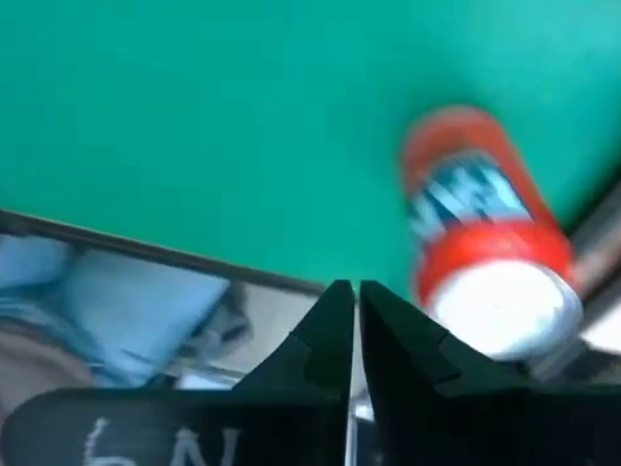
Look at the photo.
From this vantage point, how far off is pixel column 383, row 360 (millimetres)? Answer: 79 mm
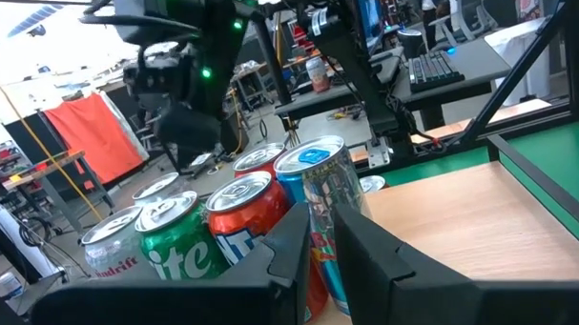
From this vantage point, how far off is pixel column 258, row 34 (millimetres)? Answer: 1170 mm
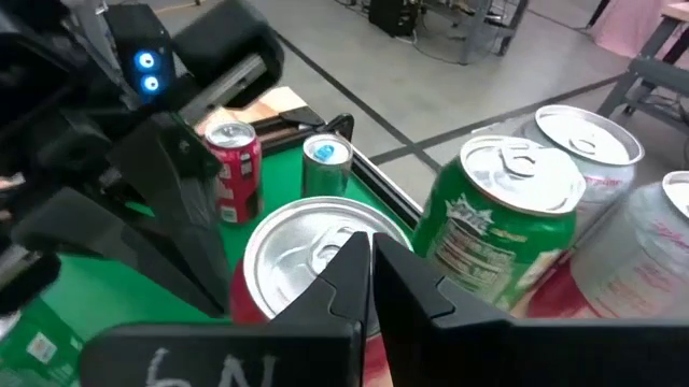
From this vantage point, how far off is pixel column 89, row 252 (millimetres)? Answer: 136 mm
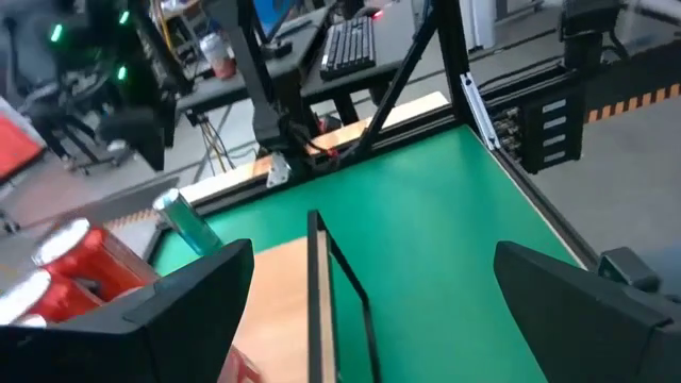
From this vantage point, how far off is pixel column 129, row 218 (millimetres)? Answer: 2791 mm
